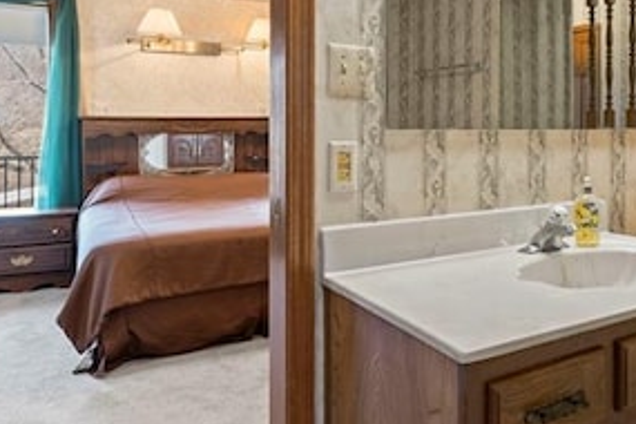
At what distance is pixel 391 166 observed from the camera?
5.05ft

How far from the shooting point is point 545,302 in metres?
1.17

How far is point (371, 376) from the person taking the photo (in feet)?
4.26

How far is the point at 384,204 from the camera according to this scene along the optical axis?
1540 mm

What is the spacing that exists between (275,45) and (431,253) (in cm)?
63

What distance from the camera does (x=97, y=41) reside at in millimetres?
5540

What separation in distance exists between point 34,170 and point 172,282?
2.95 m

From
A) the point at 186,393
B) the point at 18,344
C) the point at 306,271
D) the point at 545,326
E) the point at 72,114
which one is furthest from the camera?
the point at 72,114

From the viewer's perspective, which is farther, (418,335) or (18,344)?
(18,344)

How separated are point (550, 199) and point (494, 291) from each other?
2.01 feet

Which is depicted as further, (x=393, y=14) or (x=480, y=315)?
(x=393, y=14)

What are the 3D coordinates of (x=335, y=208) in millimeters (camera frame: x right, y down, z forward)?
(55, -12, 1480)

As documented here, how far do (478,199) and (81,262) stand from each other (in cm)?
254

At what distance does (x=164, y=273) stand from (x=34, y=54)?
3129 mm

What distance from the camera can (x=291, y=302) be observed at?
1.46 metres

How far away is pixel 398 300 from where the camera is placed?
49.1 inches

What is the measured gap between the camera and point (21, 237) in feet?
17.0

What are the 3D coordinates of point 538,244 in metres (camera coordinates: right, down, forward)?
(0.59, 0.09, 1.57)

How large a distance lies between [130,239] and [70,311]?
46cm

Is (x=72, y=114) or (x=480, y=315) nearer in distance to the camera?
(x=480, y=315)

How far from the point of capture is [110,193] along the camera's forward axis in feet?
16.6

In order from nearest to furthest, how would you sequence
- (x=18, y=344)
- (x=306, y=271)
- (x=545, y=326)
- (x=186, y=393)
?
(x=545, y=326), (x=306, y=271), (x=186, y=393), (x=18, y=344)

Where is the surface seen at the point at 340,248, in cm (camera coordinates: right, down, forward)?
(7, 8, 146)
